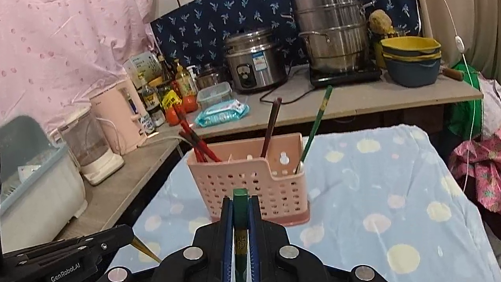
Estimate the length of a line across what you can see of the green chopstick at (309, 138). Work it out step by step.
True span ≈ 14.7 cm
Endpoints: (296, 173), (331, 86)
Apparent span = √((331 − 296)² + (173 − 86)²) = 94 px
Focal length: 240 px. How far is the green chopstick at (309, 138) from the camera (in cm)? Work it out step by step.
Depth = focal length × true span / apparent span = 240 × 14.7 / 94 = 37.5 cm
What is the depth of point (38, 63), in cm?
62.0
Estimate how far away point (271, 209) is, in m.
0.40
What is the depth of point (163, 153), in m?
0.72
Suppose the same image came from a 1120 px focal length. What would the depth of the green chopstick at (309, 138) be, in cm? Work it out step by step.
Depth = focal length × true span / apparent span = 1120 × 14.7 / 94 = 175.1 cm
